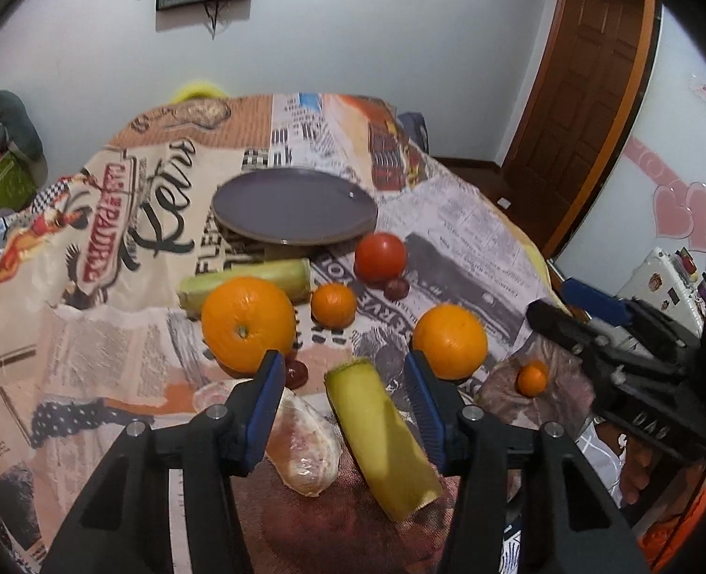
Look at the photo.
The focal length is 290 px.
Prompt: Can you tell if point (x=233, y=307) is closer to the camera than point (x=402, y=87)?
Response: Yes

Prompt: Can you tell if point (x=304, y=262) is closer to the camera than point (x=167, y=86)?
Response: Yes

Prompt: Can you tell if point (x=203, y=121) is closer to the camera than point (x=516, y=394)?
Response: No

